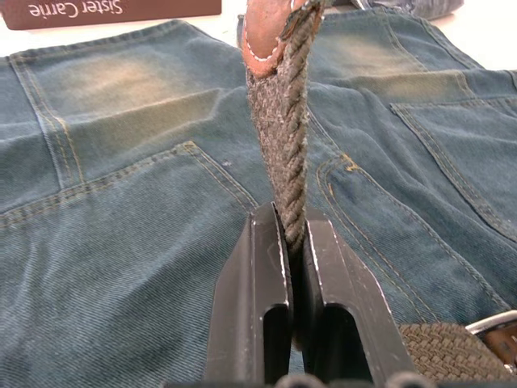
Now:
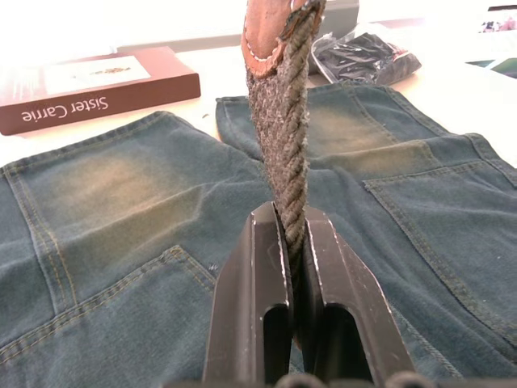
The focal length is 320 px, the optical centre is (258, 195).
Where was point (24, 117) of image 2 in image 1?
[32, 11]
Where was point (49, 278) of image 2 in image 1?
[56, 156]
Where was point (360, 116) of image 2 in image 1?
[391, 47]
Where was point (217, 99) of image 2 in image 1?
[239, 16]
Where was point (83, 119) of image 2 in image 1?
[96, 23]
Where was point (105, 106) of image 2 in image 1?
[119, 10]
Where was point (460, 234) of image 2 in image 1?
[489, 160]
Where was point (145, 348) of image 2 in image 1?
[152, 227]
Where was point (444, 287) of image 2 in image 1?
[468, 205]
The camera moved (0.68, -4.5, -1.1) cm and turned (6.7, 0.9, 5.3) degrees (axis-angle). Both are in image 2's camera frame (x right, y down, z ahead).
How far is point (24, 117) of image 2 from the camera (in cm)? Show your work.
In image 1: (32, 11)
Lens distortion: too large to triangulate
Depth ≈ 37.6 cm
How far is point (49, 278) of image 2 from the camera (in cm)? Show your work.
In image 1: (56, 156)
Lens distortion: small
With the camera's turn undone = (56, 156) rotated by (-6.7, -0.9, -5.3) degrees = (49, 212)
Shift in y = 212 - 278 = -66 px
Pixels from centre = 212 - 195 = 17 px
Depth = (focal length * move down - pixels from centre * move ahead) / shift = (320 * (-4.5) - 17 * (-1.1)) / (-66) = (-1440 - (-18.7)) / (-66) = -1421.3 / (-66) = 21.5 cm
